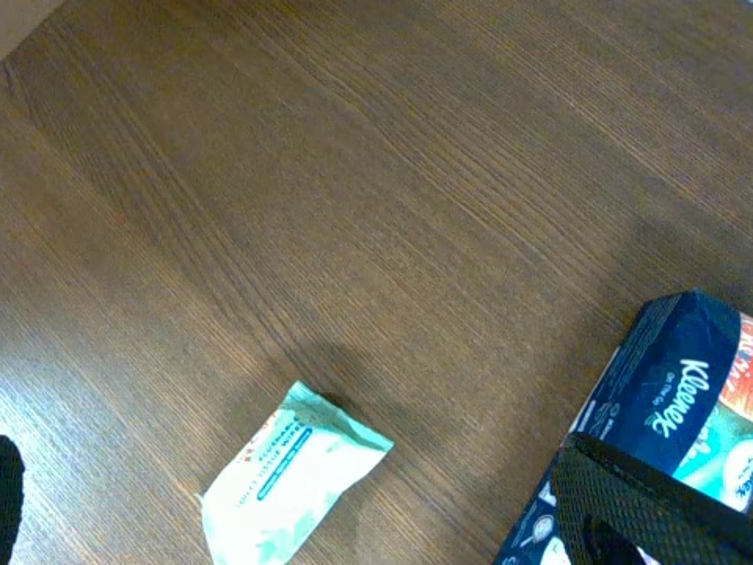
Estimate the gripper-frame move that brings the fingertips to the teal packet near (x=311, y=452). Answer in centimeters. 0.3 right / 14.1 down / 14.6 forward
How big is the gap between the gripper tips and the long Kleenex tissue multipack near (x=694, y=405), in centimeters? 25.9
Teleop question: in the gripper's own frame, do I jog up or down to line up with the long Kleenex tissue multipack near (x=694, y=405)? down
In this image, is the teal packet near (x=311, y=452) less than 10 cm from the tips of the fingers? No
